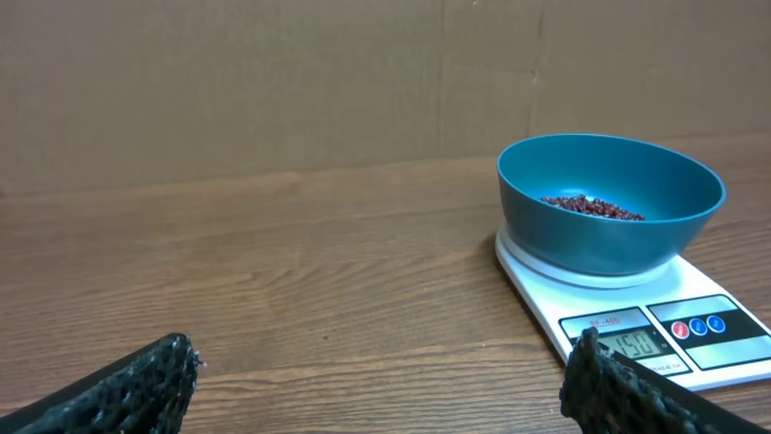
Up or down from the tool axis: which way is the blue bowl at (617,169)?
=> down
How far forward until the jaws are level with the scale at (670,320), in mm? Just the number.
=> 153
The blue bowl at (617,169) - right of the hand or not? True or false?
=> True.
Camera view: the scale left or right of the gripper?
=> right
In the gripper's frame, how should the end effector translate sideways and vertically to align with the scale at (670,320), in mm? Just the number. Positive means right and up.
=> (209, -121)
